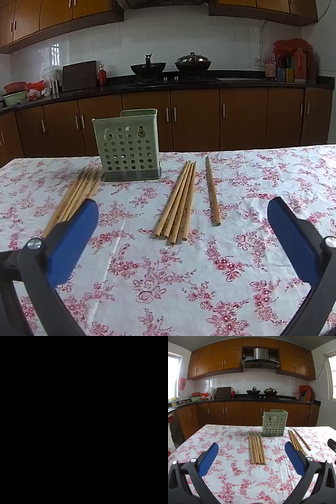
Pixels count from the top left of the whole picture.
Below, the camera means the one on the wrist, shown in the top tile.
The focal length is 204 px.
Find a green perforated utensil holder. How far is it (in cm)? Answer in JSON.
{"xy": [128, 145], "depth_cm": 40.5}
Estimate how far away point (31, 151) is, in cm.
158.2
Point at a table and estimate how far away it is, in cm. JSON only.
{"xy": [333, 186], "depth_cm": 35.2}
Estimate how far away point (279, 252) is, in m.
0.225
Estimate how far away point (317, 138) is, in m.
1.699
